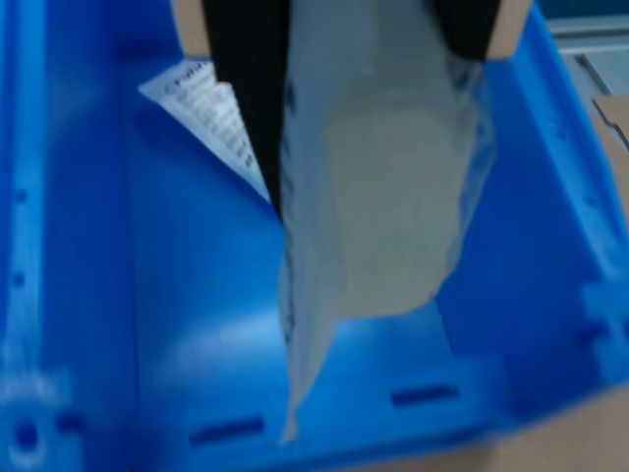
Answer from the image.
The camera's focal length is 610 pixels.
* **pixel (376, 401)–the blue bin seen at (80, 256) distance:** 10 centimetres
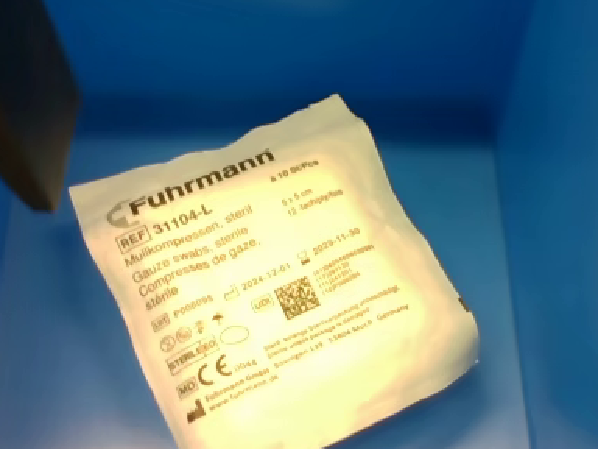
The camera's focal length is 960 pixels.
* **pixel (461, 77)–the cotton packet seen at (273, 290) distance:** 8 centimetres
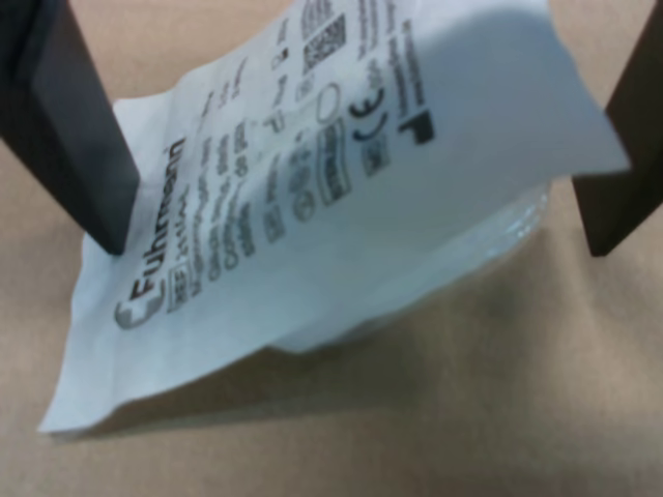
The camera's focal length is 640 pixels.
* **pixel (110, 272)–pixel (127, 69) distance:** 6 centimetres
